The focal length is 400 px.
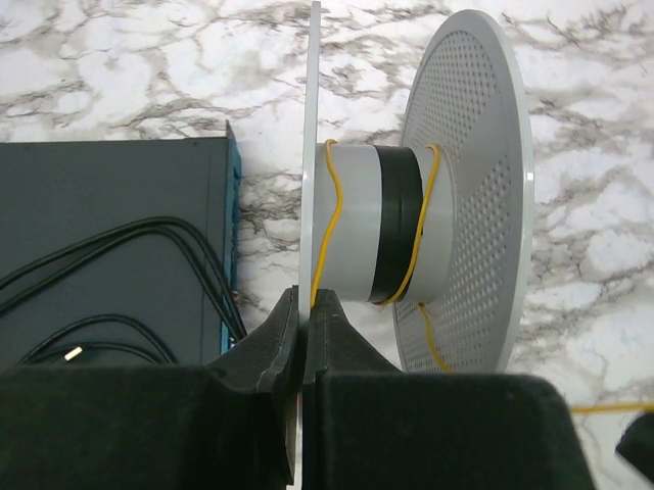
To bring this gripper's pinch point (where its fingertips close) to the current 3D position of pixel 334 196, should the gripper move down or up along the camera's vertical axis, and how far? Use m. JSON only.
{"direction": "up", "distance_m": 0.041}

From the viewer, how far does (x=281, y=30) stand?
45.6cm

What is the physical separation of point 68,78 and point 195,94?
0.143 metres

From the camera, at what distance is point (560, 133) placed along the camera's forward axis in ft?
1.412

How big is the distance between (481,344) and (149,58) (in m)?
0.468

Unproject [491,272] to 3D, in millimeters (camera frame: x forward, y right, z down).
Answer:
(134, 54, 7)

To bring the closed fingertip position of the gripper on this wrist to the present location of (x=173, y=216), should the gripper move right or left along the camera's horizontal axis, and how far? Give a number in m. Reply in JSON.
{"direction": "left", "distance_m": 0.131}

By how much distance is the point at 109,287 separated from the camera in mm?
337

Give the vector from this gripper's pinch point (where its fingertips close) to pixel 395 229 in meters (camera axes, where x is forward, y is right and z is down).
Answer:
(0.022, 0.035, -0.028)

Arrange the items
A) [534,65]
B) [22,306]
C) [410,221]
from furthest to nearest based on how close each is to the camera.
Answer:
[534,65] → [22,306] → [410,221]

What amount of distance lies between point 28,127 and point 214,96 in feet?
0.651

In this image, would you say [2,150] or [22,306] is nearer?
[22,306]

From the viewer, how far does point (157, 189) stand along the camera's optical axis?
1.177ft

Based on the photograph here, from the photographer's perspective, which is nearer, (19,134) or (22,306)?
(22,306)

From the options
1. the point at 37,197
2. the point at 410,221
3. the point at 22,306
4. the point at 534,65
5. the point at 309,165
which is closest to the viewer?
the point at 309,165

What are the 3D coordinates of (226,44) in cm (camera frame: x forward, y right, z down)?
(45.0, -11.7, -23.3)

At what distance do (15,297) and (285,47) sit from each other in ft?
1.190

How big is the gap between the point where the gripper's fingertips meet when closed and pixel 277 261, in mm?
245

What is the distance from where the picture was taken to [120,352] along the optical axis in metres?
0.323

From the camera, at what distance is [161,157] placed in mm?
366

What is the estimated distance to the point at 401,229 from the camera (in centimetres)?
17.1

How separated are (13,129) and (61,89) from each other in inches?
2.55

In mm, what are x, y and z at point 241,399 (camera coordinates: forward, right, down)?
(43, -9, 16)

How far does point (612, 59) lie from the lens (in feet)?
1.491

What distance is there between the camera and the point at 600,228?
40.5cm

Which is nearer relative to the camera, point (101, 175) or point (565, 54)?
point (101, 175)

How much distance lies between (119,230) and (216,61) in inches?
8.89
